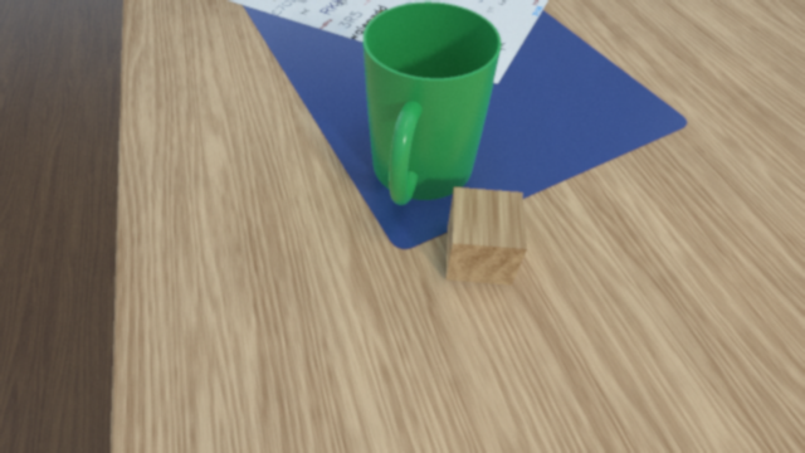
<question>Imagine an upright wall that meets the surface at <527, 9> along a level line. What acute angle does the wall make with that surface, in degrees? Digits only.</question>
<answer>90</answer>
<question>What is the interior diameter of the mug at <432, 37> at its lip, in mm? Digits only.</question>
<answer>73</answer>
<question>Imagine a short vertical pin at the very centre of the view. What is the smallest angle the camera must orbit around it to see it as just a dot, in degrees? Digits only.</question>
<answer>36</answer>
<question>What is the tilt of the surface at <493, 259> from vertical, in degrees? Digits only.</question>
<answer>0</answer>
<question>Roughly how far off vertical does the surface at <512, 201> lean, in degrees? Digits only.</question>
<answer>90</answer>
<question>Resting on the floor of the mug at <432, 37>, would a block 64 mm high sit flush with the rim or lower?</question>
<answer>Yep.</answer>
